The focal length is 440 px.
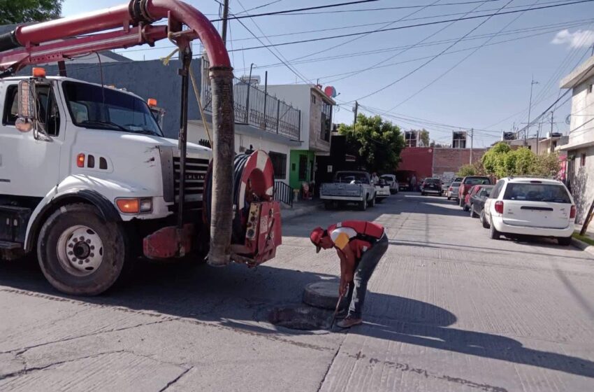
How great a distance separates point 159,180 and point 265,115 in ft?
42.5

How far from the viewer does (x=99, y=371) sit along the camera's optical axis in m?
3.59

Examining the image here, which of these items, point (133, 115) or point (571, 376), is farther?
point (133, 115)

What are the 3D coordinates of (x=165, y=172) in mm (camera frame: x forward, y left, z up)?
(5523, 1636, 291)

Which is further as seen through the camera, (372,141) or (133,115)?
(372,141)

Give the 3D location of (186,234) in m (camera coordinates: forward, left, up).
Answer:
(5.52, 1.36, -0.47)

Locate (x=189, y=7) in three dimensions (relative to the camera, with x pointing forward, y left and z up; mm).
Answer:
(5453, 1324, 2309)

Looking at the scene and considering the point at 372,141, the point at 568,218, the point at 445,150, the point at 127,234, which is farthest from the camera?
the point at 445,150

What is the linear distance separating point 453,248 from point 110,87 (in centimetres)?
809

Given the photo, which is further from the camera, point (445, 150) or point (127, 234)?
point (445, 150)

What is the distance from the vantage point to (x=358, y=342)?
442 cm

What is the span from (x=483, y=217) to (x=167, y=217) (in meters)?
12.7

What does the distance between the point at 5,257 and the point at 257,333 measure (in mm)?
3753

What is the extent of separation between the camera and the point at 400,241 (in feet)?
37.4

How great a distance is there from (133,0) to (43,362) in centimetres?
446

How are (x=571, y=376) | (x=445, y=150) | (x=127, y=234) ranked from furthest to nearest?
1. (x=445, y=150)
2. (x=127, y=234)
3. (x=571, y=376)

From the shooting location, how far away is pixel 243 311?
17.2 feet

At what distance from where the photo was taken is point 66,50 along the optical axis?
6527mm

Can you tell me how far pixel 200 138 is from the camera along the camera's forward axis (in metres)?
14.5

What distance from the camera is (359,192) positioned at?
20281mm

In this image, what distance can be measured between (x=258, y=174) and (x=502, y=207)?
8287 millimetres

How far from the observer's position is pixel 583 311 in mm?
5879

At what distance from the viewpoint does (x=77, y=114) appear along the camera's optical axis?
18.9 ft
